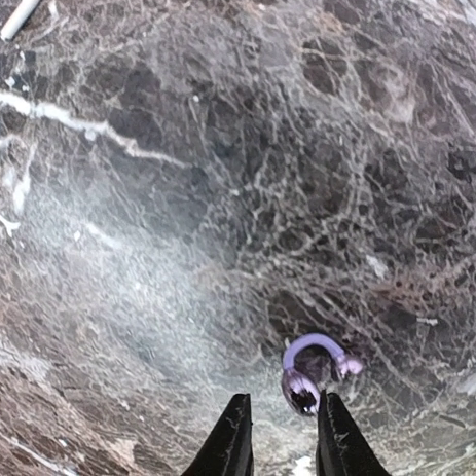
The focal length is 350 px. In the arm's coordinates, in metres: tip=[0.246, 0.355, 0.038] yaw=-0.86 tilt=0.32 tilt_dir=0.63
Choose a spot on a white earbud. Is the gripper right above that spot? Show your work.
White earbud: at (29, 2)
Where the gripper would land: (283, 371)
Offset right in the picture: about -0.098 m
Offset up in the picture: about 0.141 m
Picture right, in the arm's axes = (cos(yaw), sin(yaw)) = (cos(-0.86), sin(-0.86)) = (0.652, -0.758)
Picture up, in the arm's axes = (-sin(yaw), cos(yaw)) = (0.758, 0.652)
Move = offset right * picture right + offset up * picture up = -0.098 * (0.652, -0.758) + 0.141 * (0.758, 0.652) = (0.043, 0.166) m
Goal = tip + move = (0.246, 0.355) + (0.043, 0.166) = (0.289, 0.521) m
Length of the move = sqrt(0.043^2 + 0.166^2) = 0.171 m
Lined up (within 0.02 m)? 0.171 >= 0.02, so no
